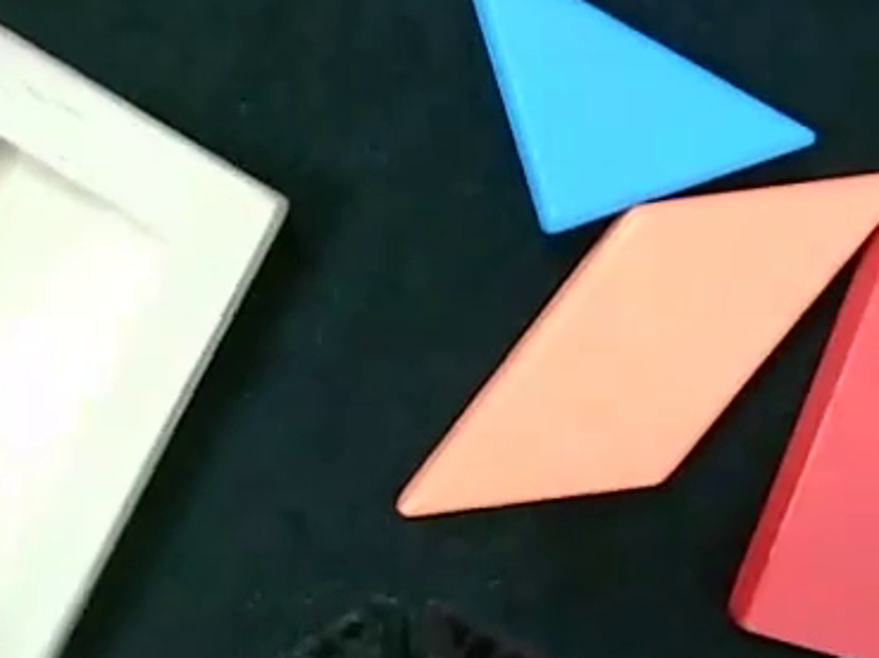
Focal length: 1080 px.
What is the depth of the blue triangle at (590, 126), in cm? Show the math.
True size ≈ 2.6 cm
Opposite edges: (538, 218), (643, 33)
Size in the image = √((643 - 538)² + (218 - 33)²) = 213 px
Distance from the camera = focal length · true size / size in the image = 1080 · 2.6 / 213 = 13.2 cm
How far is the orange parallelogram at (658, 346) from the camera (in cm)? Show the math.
True size ≈ 2.7 cm
Opposite edges: (572, 274), (727, 404)
Size in the image = √((727 - 572)² + (404 - 274)²) = 202 px
Distance from the camera = focal length · true size / size in the image = 1080 · 2.7 / 202 = 14.4 cm
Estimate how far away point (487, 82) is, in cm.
13.7
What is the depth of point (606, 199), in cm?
13.7
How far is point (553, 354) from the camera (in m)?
0.141
